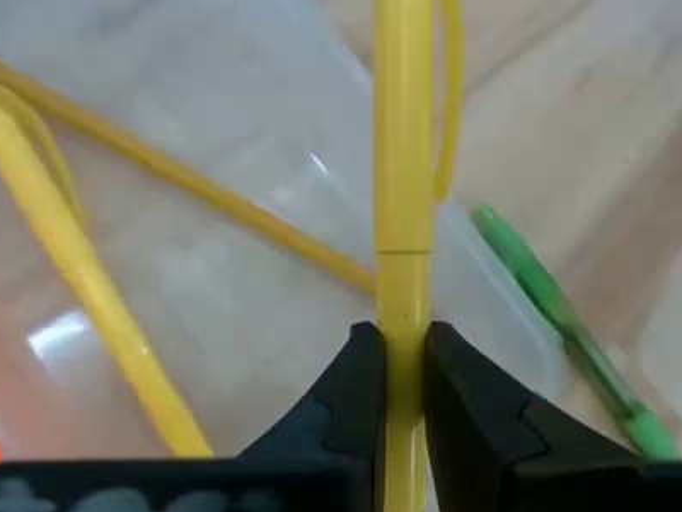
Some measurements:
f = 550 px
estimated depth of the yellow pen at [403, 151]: 3.8 inches.
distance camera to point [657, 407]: 8.4 inches.
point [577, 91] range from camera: 9.7 inches.
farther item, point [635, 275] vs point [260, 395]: Point [635, 275].
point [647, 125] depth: 9.9 inches.
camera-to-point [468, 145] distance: 8.7 inches.
